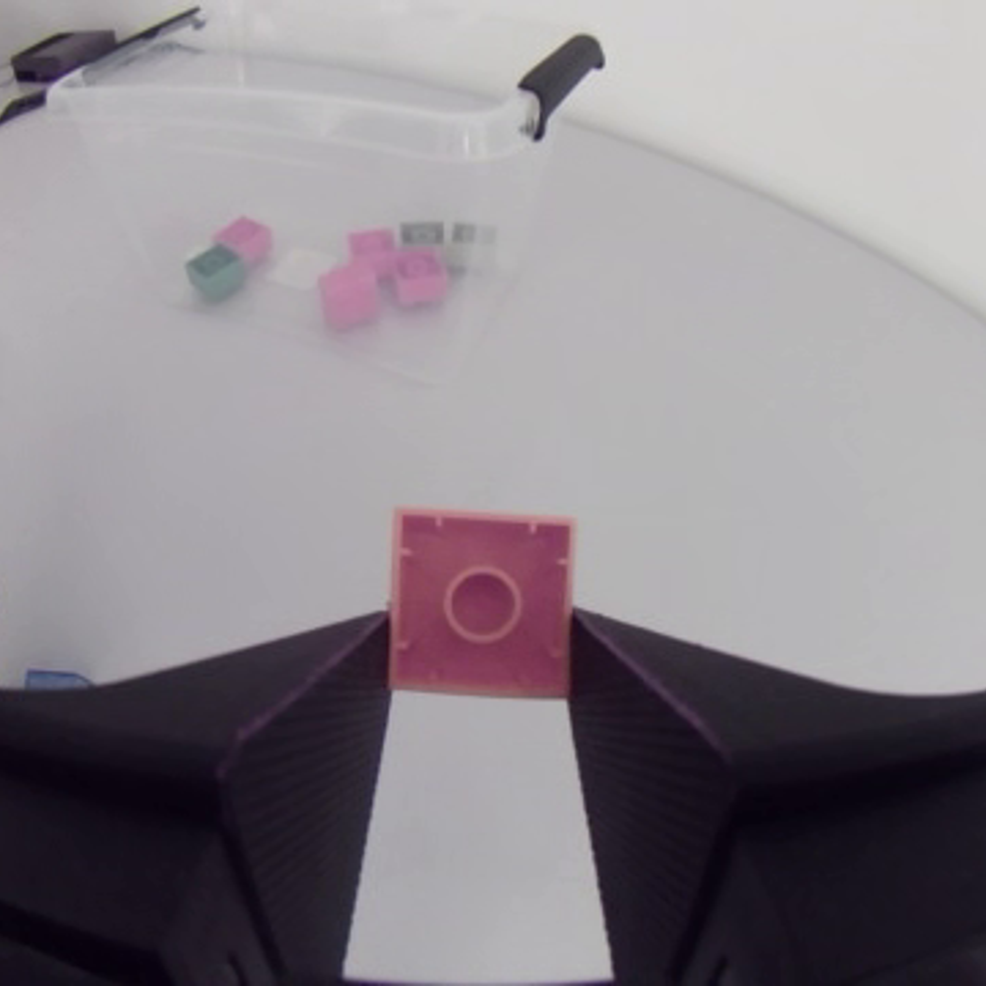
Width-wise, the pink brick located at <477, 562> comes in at 29 millimetres.
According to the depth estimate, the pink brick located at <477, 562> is 101 millimetres from the camera.
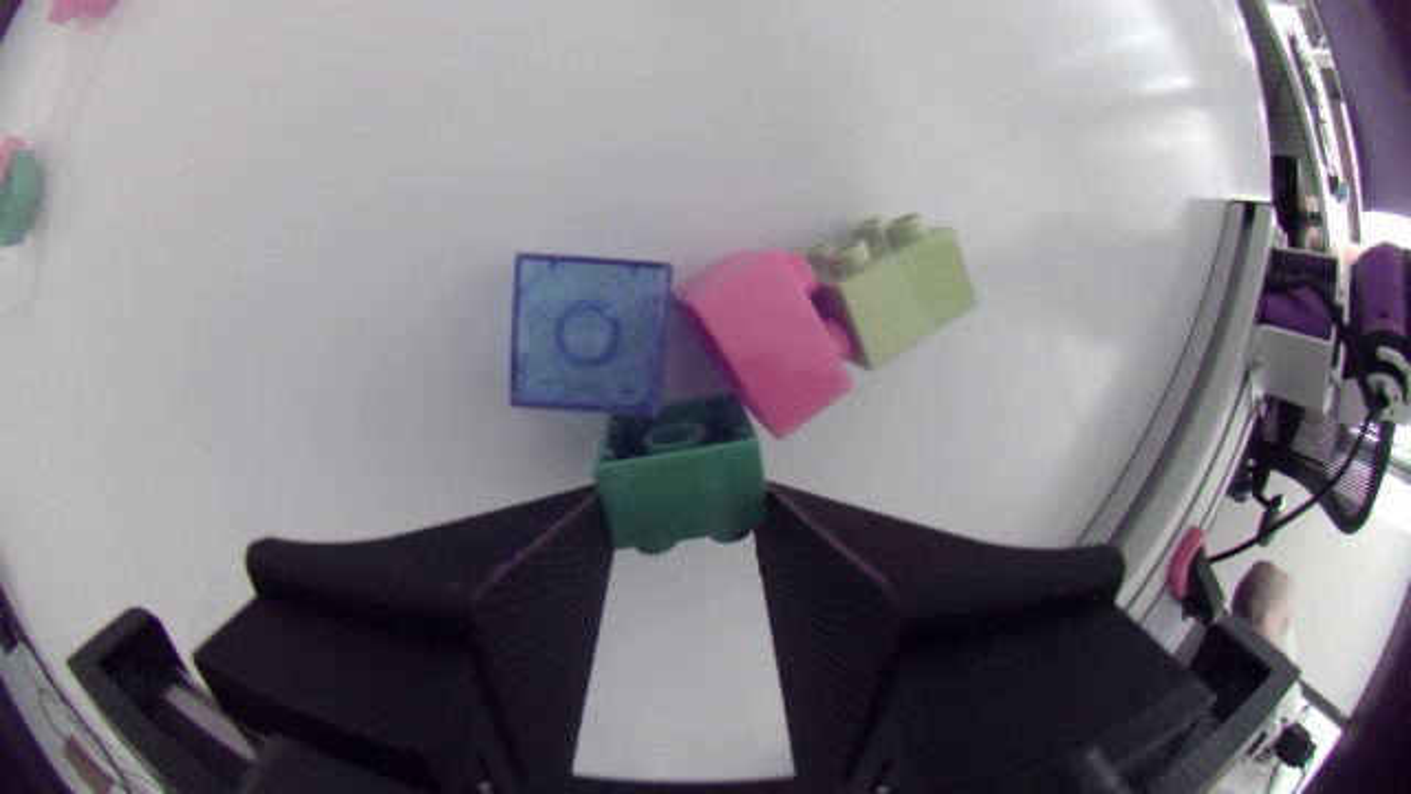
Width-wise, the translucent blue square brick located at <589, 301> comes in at 30 millimetres.
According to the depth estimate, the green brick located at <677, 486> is 90 millimetres from the camera.
